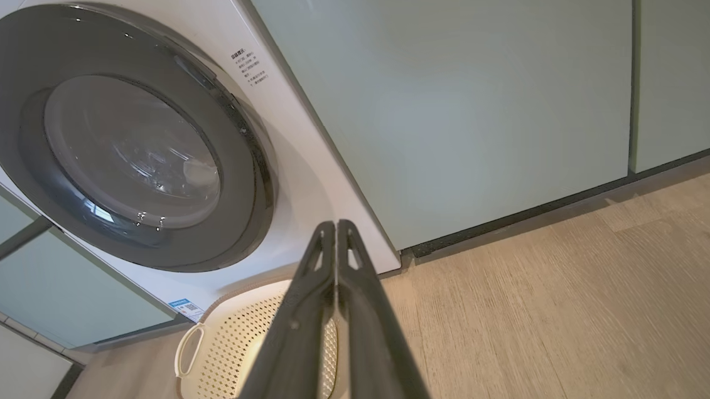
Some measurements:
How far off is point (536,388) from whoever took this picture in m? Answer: 0.445
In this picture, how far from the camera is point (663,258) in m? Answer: 0.487
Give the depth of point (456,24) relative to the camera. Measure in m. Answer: 0.375
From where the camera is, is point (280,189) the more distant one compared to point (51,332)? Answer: No.
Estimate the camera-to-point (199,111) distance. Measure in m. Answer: 0.411
